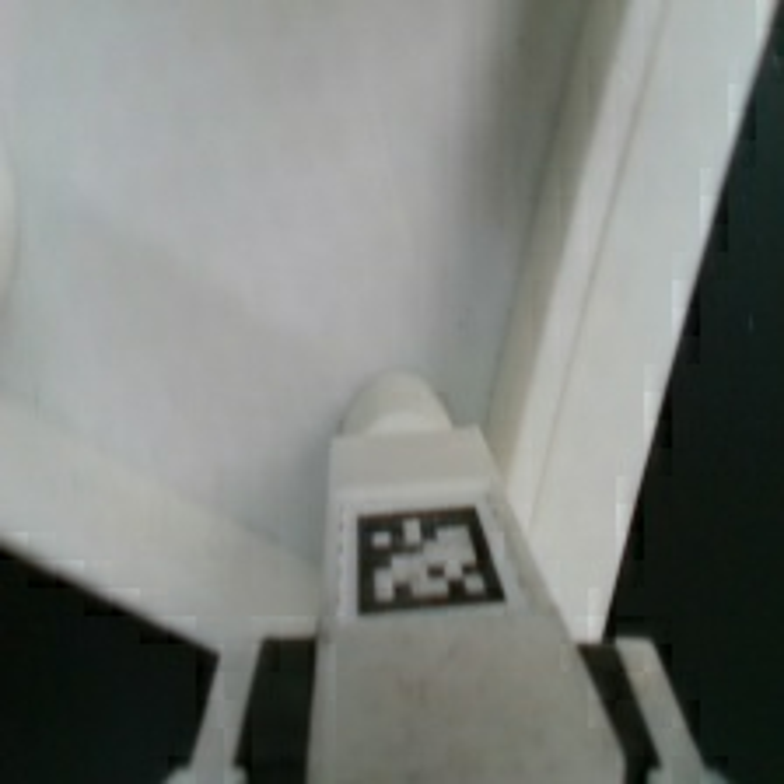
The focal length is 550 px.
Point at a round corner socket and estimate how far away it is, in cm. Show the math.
Position in the image: (393, 404)
Edges: (355, 402), (439, 402)
Size in pixels = 439 - 355 = 84 px
Actual size: about 2.1 cm
Distance = focal length * actual size / size in pixels = 550 * 2.1 / 84 = 13.8 cm
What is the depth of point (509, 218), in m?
0.140
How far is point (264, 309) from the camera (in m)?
0.140
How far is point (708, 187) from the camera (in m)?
0.114
